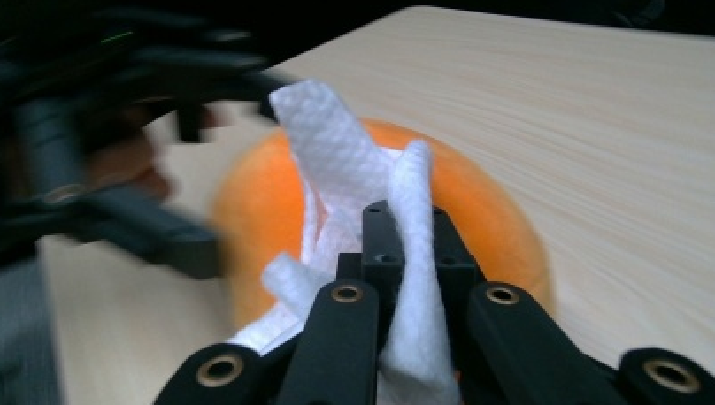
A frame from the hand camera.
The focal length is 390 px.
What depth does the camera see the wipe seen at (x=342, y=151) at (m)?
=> 0.110 m.
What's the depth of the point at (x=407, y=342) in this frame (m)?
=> 0.070 m.
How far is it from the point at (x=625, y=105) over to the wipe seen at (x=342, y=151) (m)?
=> 0.320 m.
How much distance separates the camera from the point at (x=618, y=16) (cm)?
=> 144.6 cm.
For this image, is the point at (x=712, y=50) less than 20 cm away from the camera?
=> No.
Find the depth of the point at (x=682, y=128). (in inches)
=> 11.2 in.
